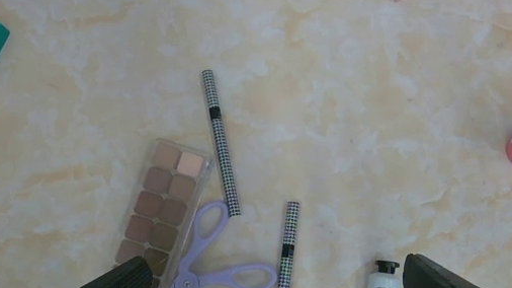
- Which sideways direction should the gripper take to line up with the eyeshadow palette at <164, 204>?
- left
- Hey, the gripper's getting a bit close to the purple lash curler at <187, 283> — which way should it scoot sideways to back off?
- right
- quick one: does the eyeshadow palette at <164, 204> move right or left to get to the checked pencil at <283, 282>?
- right
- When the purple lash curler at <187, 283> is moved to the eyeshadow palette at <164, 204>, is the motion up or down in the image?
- up
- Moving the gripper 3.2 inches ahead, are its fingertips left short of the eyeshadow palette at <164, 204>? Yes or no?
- yes
